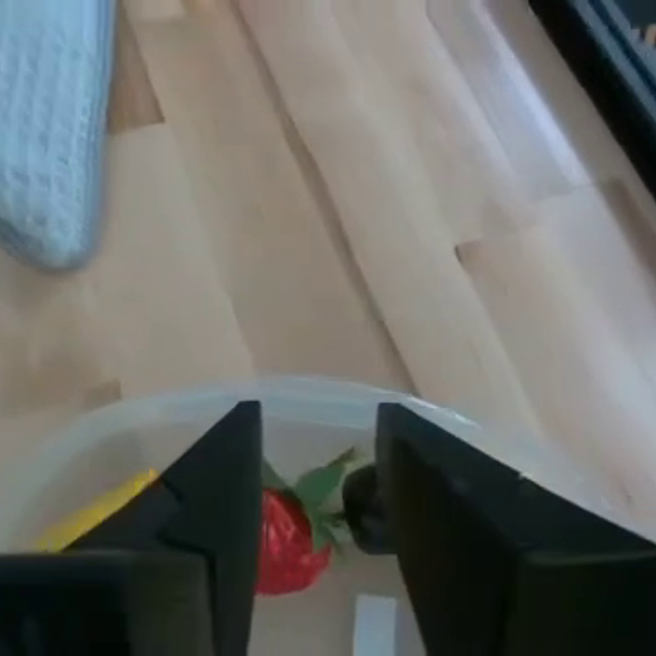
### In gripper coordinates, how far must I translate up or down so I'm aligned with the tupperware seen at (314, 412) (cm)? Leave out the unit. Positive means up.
-3.7

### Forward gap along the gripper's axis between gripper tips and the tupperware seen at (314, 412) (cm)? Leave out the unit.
7.3

